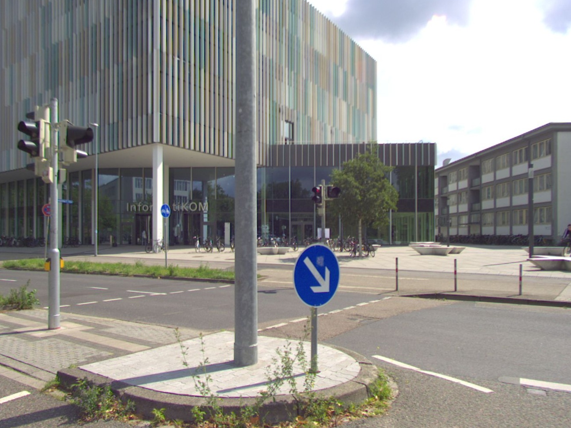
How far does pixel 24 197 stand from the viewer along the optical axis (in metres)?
51.2

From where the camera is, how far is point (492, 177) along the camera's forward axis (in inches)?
2177

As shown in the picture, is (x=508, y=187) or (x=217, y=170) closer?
(x=217, y=170)

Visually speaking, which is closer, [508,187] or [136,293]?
[136,293]

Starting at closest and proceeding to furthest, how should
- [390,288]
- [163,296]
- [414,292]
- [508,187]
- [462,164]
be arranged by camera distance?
[163,296], [414,292], [390,288], [508,187], [462,164]

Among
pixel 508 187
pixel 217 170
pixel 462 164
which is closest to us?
pixel 217 170

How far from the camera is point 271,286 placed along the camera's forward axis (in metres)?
14.8

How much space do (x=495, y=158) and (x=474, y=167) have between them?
5077 millimetres

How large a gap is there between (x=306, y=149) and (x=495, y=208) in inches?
934

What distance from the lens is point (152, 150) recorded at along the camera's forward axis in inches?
1292

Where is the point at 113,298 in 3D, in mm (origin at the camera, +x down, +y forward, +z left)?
(2154, 10922, 4495)

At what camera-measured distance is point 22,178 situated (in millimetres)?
46225

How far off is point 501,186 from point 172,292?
162ft

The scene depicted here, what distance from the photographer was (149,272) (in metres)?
18.5

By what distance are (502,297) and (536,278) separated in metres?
5.15

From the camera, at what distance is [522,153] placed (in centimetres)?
4888

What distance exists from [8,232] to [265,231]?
116 feet

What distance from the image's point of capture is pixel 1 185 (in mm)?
51964

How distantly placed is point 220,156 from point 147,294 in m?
27.1

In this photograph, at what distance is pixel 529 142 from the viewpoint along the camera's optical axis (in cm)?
4681

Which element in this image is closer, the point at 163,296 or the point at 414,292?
the point at 163,296

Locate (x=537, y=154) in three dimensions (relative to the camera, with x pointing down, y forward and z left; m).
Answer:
(-5.85, 47.20, -25.69)

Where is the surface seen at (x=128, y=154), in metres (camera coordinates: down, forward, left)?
(-4.65, 34.38, 12.70)
